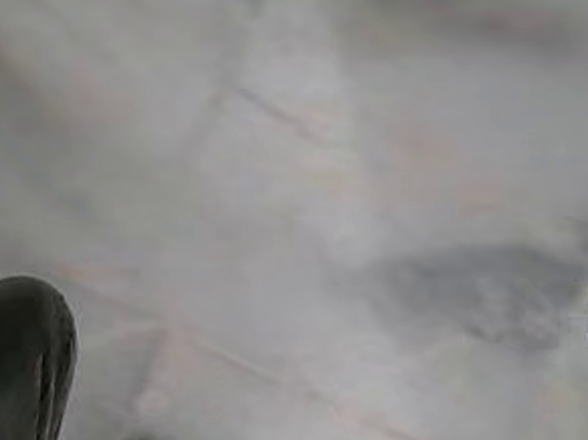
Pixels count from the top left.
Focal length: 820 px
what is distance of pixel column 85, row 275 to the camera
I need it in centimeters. 62.3
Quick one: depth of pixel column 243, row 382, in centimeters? 62.3
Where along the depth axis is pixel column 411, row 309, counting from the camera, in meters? 0.641
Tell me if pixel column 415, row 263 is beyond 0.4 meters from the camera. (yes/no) yes
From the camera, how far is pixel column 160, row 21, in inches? 25.6
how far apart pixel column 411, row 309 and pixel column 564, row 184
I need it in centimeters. 15.5
